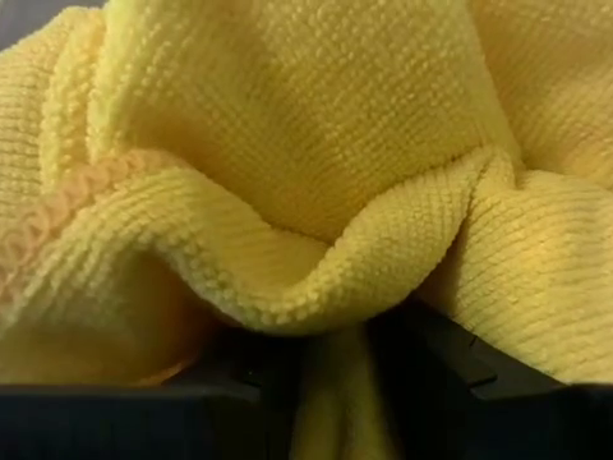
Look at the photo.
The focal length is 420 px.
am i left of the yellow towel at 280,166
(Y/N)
N
